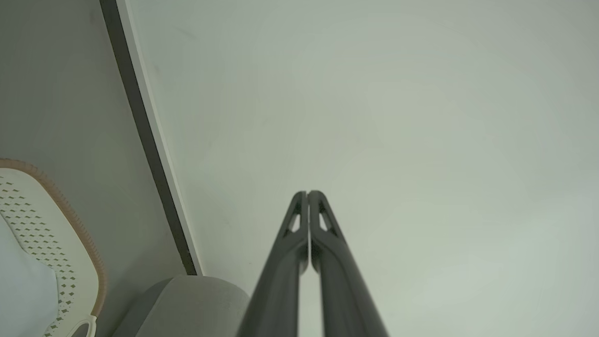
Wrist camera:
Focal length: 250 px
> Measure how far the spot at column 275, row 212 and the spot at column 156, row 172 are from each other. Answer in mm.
377
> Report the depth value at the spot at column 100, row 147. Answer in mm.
574
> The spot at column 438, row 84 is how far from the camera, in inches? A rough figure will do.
24
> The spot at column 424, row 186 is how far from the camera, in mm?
734
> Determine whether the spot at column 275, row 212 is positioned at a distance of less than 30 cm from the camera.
No.
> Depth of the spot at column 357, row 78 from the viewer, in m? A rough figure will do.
0.61
